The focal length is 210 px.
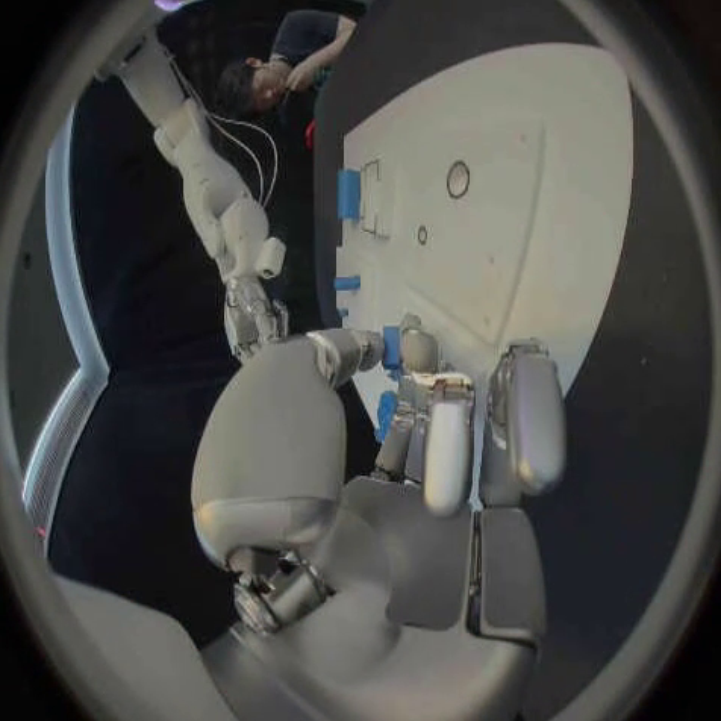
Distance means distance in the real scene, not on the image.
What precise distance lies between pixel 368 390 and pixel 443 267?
0.230m

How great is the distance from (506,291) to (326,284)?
1.586 ft

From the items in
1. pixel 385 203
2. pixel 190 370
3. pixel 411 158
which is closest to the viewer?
pixel 411 158

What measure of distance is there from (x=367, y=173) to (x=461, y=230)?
14.7 cm

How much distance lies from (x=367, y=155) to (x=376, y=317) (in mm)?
183

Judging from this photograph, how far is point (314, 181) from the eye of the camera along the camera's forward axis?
0.519 meters

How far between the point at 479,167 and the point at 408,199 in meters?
0.085

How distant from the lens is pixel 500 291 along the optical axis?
105 mm

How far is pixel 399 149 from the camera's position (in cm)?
16.5

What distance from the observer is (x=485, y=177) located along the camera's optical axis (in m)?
0.094

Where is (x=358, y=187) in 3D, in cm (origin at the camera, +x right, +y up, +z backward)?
(-0.4, 19.6, -24.8)

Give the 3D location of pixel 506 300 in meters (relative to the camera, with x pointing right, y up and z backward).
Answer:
(0.088, 0.029, -0.103)

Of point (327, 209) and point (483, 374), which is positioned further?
point (327, 209)

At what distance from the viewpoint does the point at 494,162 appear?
8.5 centimetres

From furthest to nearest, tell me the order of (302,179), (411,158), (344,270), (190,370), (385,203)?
(190,370) → (302,179) → (344,270) → (385,203) → (411,158)

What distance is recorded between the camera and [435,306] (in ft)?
0.541

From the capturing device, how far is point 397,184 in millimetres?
182

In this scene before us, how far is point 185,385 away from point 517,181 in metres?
1.231

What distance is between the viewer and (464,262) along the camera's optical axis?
127 millimetres

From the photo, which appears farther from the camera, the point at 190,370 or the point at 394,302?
the point at 190,370

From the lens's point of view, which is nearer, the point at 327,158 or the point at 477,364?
the point at 477,364

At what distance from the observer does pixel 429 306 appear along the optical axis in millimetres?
172

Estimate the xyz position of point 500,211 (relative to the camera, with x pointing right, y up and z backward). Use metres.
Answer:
(0.083, 0.072, -0.092)
